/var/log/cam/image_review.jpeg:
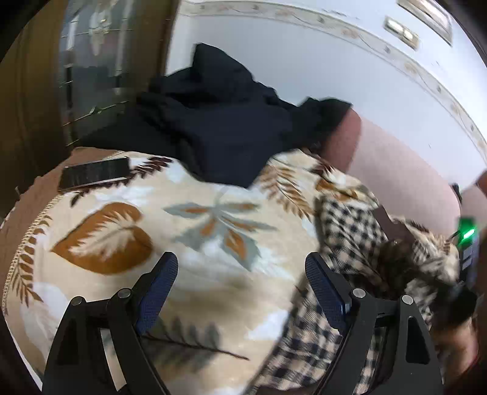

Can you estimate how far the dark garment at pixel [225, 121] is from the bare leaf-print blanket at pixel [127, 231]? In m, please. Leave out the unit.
0.25

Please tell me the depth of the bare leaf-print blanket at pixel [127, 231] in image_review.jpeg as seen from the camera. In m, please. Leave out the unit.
0.22

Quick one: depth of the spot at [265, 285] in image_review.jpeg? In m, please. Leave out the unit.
0.22

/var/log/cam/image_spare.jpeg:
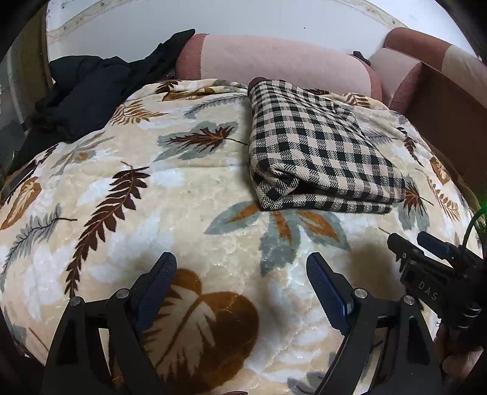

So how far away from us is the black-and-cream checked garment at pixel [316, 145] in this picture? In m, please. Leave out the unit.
0.21

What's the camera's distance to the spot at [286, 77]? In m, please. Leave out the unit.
0.50

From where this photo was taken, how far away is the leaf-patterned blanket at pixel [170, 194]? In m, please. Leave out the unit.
0.21

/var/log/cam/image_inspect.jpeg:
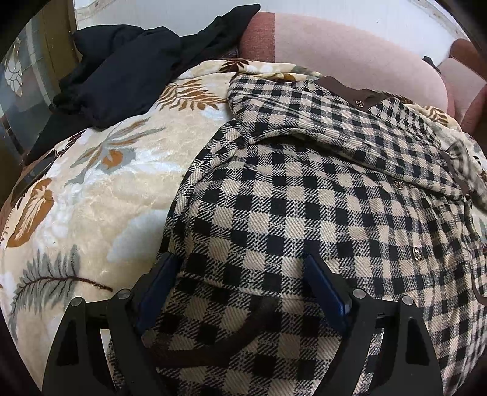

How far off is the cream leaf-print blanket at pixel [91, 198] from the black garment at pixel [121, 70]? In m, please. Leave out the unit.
0.27

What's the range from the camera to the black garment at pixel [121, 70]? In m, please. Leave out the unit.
0.22

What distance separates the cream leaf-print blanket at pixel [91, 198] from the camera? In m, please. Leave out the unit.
0.14

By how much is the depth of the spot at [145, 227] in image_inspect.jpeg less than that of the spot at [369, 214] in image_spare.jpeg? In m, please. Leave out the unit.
0.08

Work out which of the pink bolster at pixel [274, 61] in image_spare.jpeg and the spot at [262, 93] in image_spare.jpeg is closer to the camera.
spot at [262, 93] in image_spare.jpeg

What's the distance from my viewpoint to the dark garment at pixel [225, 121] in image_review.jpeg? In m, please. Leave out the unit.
0.33

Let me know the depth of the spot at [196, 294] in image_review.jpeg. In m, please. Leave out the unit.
0.19

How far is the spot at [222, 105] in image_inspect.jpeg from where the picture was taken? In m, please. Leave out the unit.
0.26

